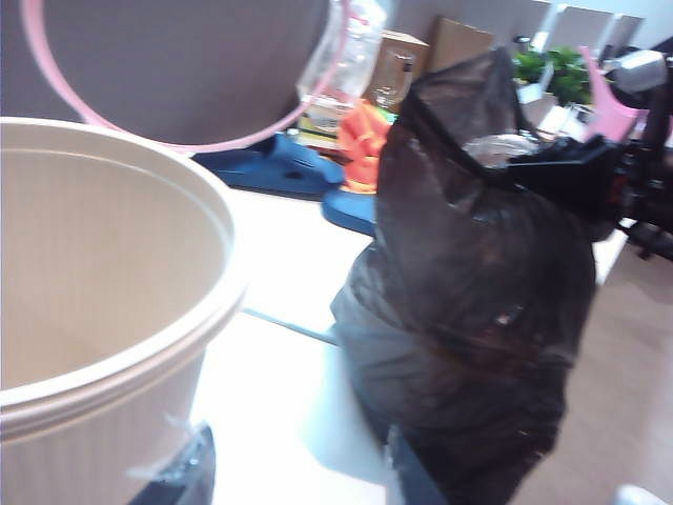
The camera is staying still. Which way should the bag at (x=473, y=316) move so it's centred from side to side in the photo?
Left
For a robot that picked up the bag at (x=473, y=316), which way would it carry it to reach the can at (x=95, y=274), left or right in the frame?
Left
Is it true that advancing the gripper 60 cm would make its fingertips undershoot the can at (x=95, y=274)? Answer yes or no.
No
